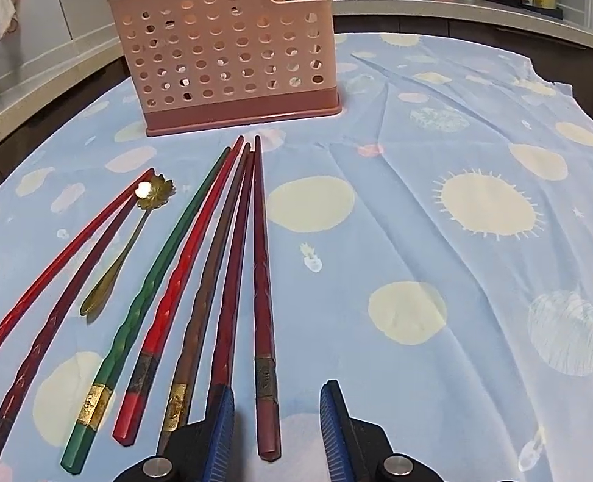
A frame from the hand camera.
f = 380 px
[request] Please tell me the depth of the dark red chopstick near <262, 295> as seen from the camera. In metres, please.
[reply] 0.167 metres
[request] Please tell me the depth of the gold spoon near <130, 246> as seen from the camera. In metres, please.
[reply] 0.209 metres
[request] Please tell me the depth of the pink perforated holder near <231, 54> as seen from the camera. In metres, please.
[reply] 0.287 metres
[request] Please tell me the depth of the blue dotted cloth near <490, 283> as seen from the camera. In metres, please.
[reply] 0.160 metres
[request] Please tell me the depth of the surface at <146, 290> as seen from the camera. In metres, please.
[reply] 0.176 metres
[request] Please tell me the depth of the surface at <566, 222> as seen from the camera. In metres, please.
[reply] 0.190 metres
